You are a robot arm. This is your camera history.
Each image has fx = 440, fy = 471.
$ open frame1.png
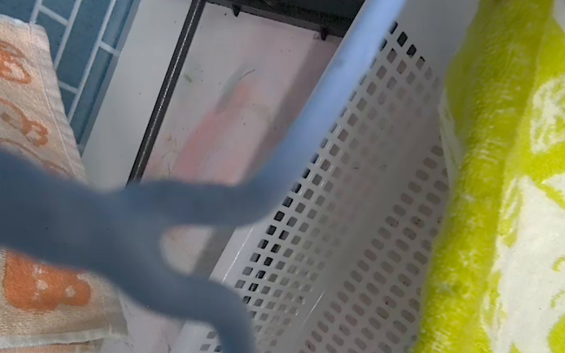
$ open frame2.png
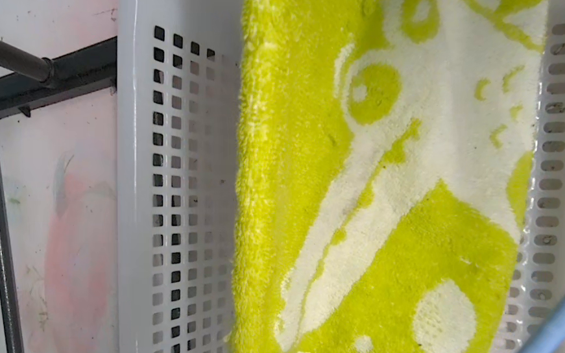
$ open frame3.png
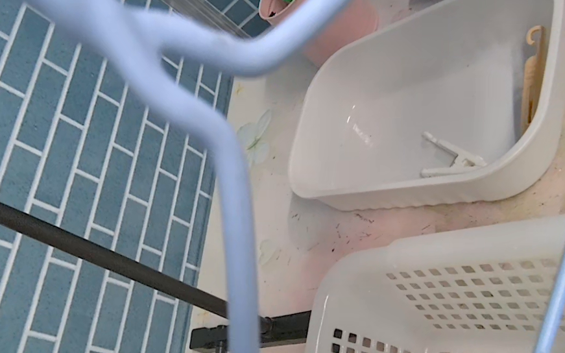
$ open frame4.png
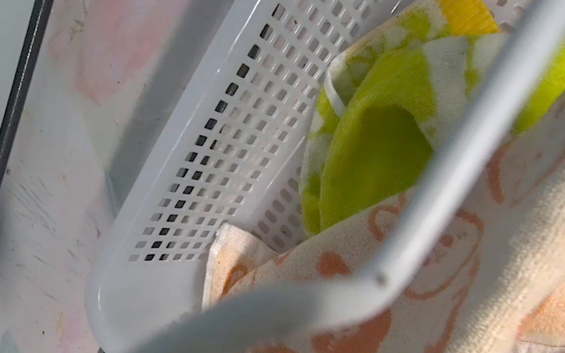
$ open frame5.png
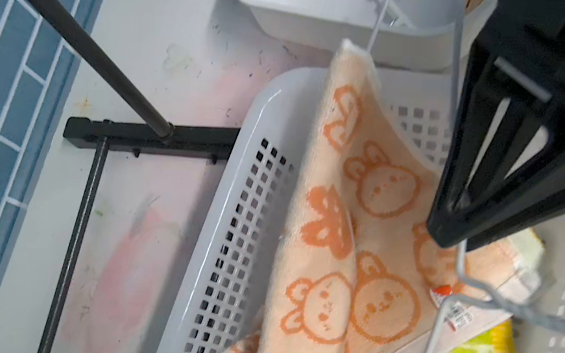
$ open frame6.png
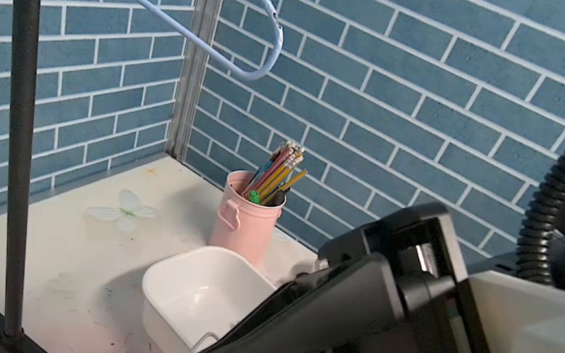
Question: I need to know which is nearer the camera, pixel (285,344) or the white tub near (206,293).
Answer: Pixel (285,344)

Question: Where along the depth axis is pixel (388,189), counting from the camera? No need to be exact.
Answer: 772 millimetres

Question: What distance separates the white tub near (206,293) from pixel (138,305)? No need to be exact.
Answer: 95 millimetres

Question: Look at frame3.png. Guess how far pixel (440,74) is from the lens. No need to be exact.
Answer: 461 millimetres

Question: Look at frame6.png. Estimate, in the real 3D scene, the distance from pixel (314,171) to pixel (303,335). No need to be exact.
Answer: 702 millimetres

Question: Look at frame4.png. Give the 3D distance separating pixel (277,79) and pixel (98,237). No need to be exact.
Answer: 225 millimetres

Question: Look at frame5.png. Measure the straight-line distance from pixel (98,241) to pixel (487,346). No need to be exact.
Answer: 388 millimetres

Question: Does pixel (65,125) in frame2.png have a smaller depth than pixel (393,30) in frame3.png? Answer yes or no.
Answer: Yes

